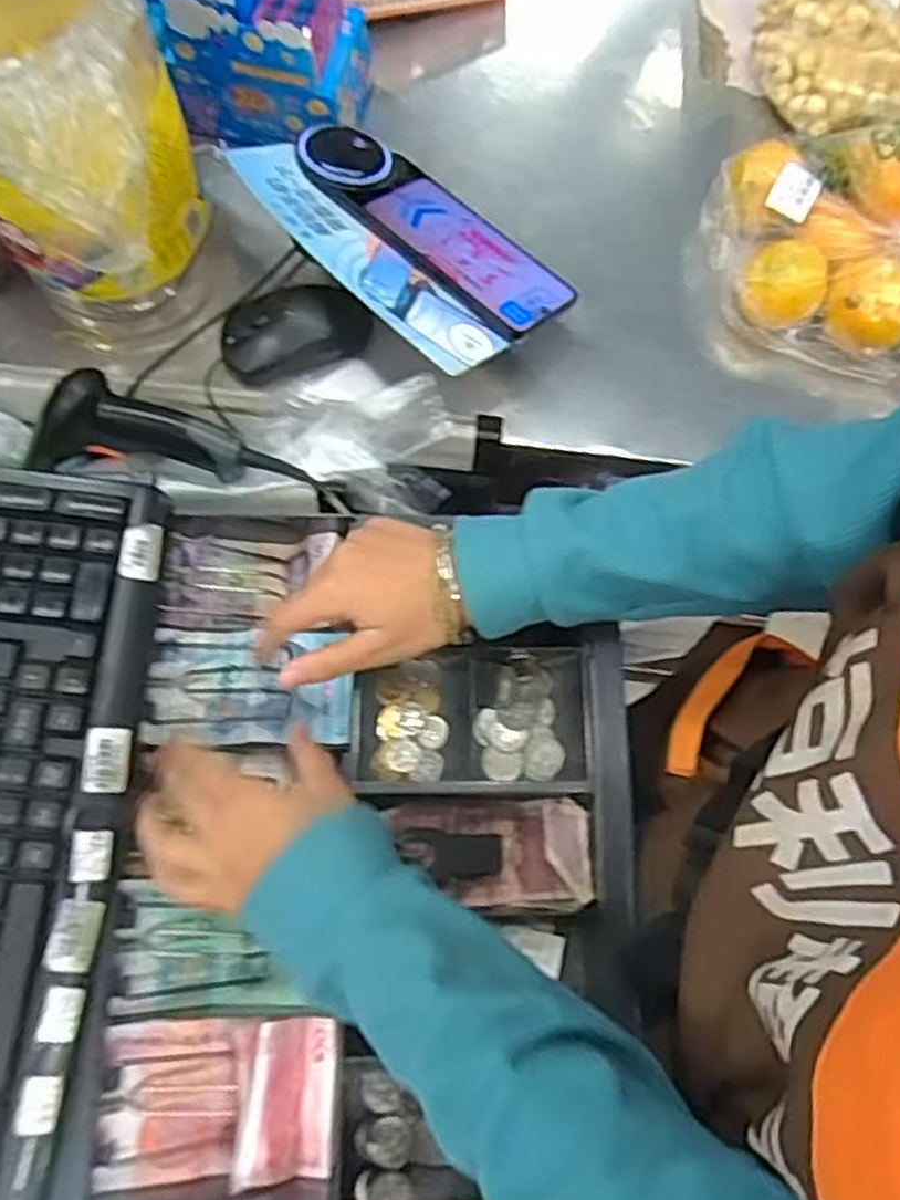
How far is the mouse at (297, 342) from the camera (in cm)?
64.9
